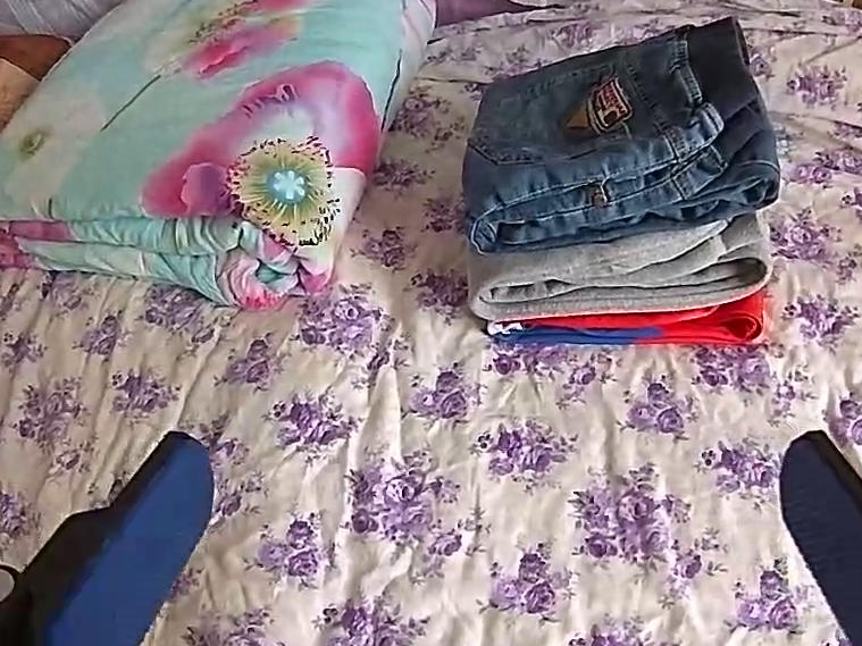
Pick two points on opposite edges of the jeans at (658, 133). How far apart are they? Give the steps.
Actual size ≈ 21.9 cm
Edge pixels: (464, 178), (764, 109)
Size in the image = √((764 - 464)² + (178 - 109)²) = 308 px
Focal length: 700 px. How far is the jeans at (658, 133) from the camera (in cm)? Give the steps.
Depth = focal length · actual size / size in the image = 700 · 21.9 / 308 = 49.8 cm
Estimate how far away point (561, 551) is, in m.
0.422
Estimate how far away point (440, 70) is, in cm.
77.2
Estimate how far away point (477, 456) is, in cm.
47.0
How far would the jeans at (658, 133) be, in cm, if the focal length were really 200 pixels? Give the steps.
Depth = focal length · actual size / size in the image = 200 · 21.9 / 308 = 14.2 cm
